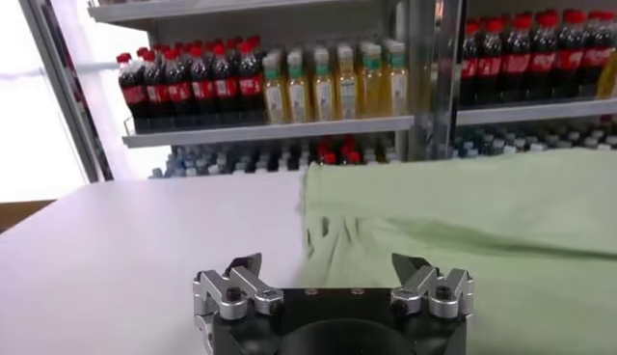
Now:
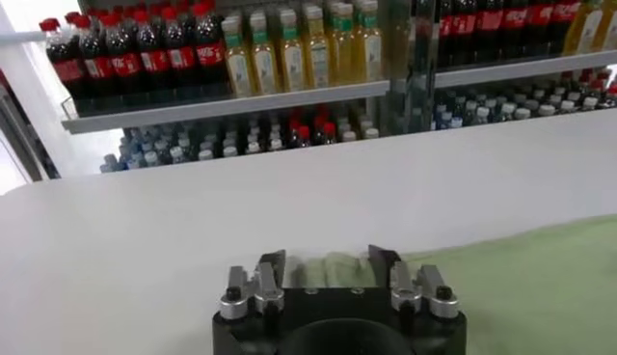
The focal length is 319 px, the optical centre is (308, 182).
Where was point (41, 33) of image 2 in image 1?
[116, 63]
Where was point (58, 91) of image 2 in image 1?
[123, 111]
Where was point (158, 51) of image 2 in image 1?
[207, 81]
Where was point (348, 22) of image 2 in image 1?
[376, 62]
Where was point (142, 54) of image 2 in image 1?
[193, 83]
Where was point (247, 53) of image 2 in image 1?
[282, 86]
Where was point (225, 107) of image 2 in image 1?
[260, 132]
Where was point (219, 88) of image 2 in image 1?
[256, 115]
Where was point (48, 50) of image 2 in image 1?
[120, 78]
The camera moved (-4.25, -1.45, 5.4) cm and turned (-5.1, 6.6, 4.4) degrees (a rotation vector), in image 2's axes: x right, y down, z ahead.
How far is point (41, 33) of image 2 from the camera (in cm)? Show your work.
Same point in image 1: (116, 63)
Lens distortion: small
Without the rotation = (116, 63) rotated by (5.1, -6.6, -4.4) degrees = (42, 36)
Shift in y = 36 − 33 = 3 px, too small to triangulate
Depth by eye ≈ 130.4 cm
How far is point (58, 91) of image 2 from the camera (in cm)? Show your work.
Same point in image 1: (123, 111)
Lens distortion: small
Without the rotation = (123, 111) rotated by (5.1, -6.6, -4.4) degrees = (58, 91)
Shift in x = 58 − 58 = 0 px, too small to triangulate
Depth by eye ≈ 141.5 cm
